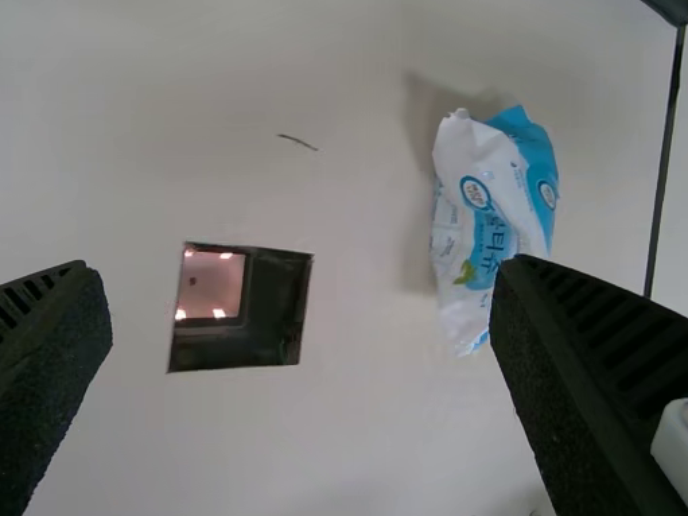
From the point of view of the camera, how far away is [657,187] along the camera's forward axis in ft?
1.68

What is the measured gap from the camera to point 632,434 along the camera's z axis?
7.1 cm

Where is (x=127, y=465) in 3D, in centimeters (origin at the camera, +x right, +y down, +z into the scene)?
(-9.7, 9.2, 23.6)

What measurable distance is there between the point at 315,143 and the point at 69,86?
0.387 feet

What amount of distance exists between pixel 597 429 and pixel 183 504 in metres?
0.23

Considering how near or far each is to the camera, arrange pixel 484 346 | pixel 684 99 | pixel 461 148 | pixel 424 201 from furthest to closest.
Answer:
pixel 684 99, pixel 484 346, pixel 424 201, pixel 461 148

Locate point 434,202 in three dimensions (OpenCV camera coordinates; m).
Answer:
(0.056, -0.035, 0.328)

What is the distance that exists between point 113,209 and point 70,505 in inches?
4.97

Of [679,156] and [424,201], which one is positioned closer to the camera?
[424,201]

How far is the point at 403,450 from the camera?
1.120 feet

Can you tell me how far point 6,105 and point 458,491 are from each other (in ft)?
1.18

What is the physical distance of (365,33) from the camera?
0.28m

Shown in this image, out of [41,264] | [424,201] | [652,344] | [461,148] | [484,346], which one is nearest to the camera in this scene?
[652,344]

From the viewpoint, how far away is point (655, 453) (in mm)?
67

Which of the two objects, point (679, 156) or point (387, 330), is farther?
point (679, 156)

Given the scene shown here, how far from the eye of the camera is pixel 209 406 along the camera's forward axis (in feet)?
0.84

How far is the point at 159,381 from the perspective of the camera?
0.24m

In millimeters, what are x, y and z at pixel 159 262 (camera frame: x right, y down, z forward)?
(-82, 2, 232)

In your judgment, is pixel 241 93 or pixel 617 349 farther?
pixel 241 93

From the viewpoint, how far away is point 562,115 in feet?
1.30

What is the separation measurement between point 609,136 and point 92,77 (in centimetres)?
40.6

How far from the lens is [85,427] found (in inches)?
8.78

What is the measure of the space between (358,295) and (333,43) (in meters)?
0.14
